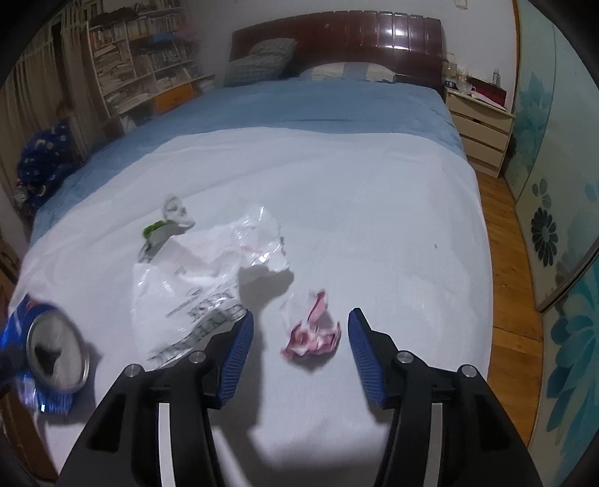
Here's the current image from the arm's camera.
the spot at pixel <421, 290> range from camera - 14 centimeters
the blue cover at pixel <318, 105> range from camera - 59 centimeters
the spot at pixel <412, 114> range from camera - 48 centimeters
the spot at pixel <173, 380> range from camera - 6 centimeters
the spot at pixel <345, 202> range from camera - 22 centimeters
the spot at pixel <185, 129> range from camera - 66 centimeters
